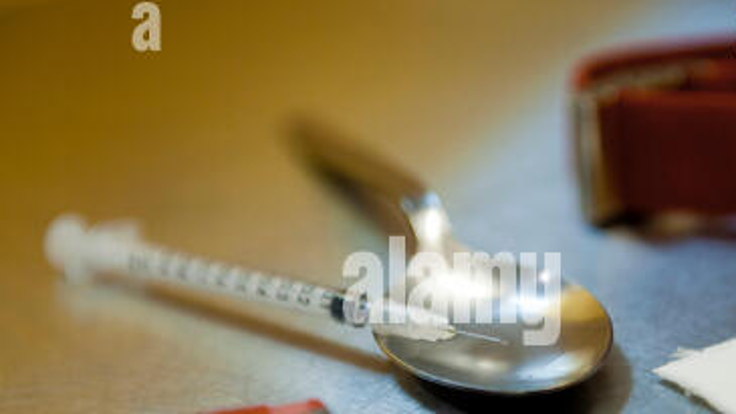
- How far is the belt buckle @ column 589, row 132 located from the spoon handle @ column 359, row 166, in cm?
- 6.4 centimetres
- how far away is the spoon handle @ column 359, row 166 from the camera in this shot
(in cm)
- 39.9 centimetres
